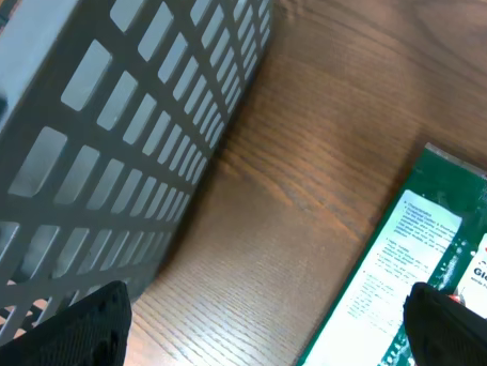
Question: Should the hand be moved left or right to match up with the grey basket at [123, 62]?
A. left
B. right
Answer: A.

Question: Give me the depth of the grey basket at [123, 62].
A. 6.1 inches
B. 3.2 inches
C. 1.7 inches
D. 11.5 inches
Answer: A.

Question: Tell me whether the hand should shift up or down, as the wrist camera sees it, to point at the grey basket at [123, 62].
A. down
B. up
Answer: B.

